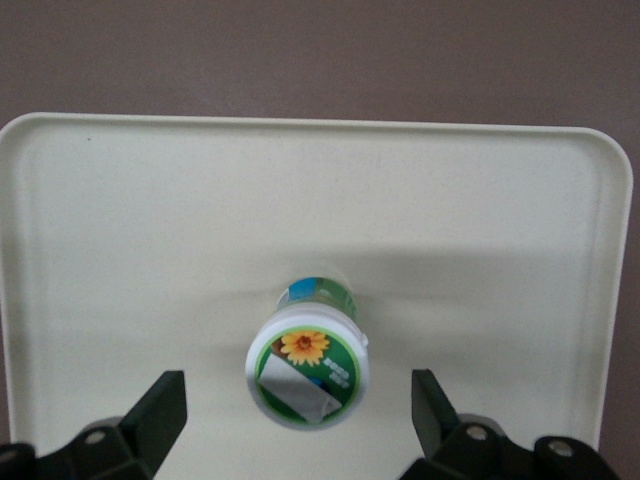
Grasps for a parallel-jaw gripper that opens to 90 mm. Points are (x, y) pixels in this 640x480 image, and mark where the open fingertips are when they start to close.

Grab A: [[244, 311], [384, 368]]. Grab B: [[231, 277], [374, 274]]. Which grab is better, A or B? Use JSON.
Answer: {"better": "A", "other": "slips"}

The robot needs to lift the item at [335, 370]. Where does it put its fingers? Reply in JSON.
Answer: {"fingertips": [[236, 337], [386, 358]]}

